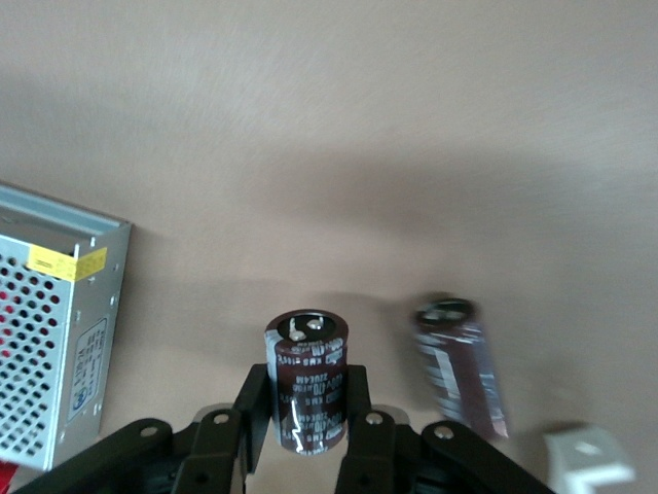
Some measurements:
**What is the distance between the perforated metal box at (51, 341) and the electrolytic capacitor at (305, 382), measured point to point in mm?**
111

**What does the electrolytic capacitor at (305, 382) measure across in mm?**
27

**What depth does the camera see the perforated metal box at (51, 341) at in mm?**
163

